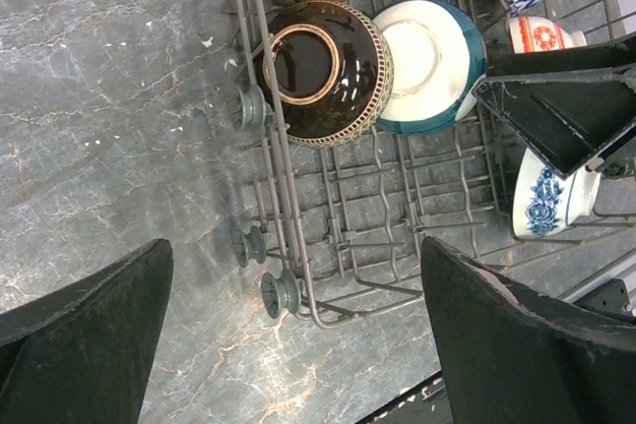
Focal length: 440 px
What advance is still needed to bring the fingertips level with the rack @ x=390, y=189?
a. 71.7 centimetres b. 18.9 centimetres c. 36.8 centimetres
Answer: b
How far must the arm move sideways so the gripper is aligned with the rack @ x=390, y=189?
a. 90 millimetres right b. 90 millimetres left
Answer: a
